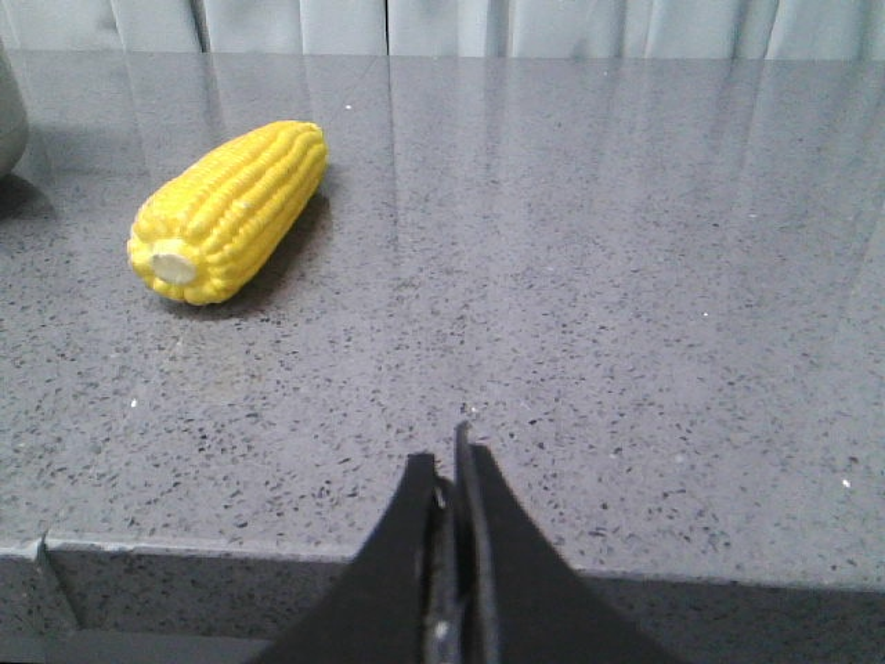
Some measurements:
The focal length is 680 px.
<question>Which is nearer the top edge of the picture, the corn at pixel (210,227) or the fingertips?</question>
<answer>the corn at pixel (210,227)</answer>
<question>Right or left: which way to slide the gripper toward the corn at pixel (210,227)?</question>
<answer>left</answer>
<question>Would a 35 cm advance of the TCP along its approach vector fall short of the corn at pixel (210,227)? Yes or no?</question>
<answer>no</answer>
